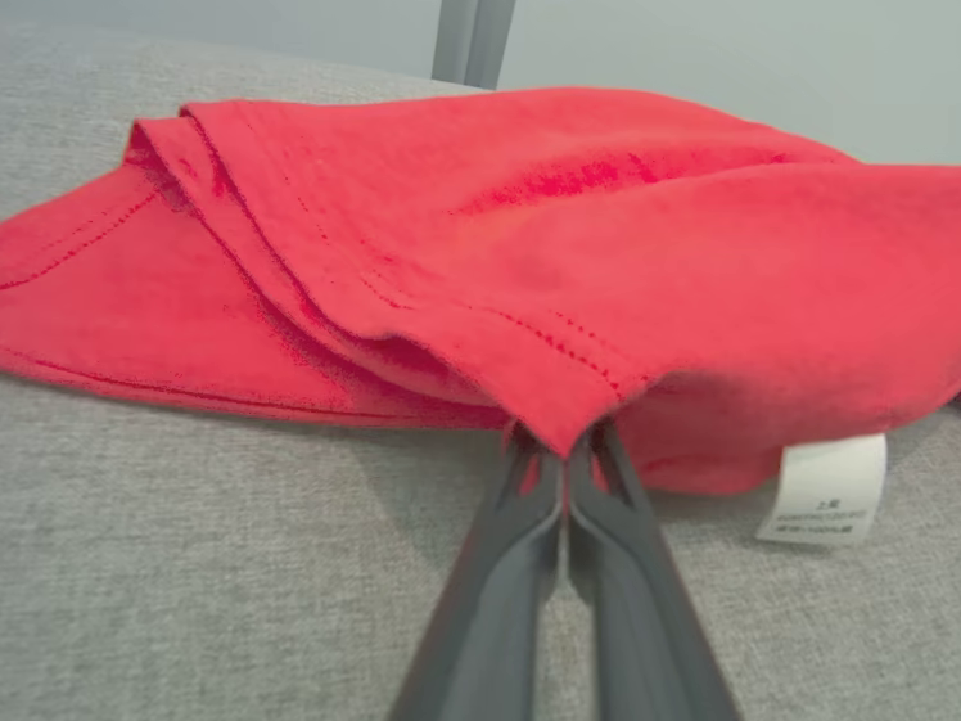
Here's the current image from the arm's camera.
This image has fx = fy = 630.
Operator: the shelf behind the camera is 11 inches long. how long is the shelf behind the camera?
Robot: 11 inches
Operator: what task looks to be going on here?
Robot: probably folding or moving a piece of clothing
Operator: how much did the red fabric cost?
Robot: i can't tell its price from the photo.
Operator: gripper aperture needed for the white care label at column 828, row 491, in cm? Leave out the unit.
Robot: 2.4
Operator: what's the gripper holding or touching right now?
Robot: it seems to be pinching a corner of the red cloth between its two grey fingers.
